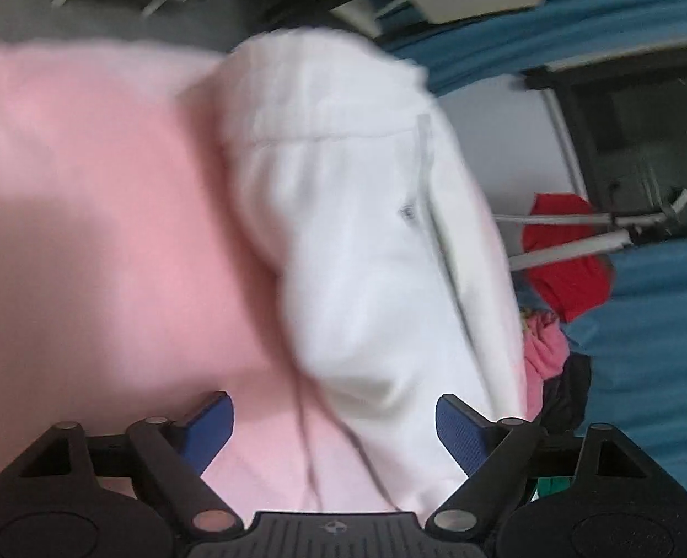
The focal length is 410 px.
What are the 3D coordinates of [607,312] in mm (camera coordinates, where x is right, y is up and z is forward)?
(1061, -120, 1418)

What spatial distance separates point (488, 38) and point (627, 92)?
63.9 cm

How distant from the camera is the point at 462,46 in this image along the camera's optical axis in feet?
4.617

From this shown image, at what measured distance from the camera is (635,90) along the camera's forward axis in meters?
1.275

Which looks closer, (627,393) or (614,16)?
(614,16)

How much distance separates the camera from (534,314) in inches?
54.98

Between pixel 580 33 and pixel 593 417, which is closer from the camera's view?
pixel 580 33

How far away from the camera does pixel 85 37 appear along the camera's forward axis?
0.750 m

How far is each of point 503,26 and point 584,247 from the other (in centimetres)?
93.5

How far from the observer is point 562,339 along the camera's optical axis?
4.544ft

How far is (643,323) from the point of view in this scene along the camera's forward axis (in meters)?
1.351

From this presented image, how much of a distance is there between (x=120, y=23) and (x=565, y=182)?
1629 millimetres

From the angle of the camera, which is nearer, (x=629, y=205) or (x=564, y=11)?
(x=564, y=11)

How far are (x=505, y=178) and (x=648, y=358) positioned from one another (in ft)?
3.195

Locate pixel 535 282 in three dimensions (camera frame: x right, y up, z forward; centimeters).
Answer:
(63.6, -0.6, 127.4)

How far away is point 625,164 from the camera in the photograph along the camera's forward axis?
1.368 metres

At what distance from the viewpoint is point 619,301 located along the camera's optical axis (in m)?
1.380
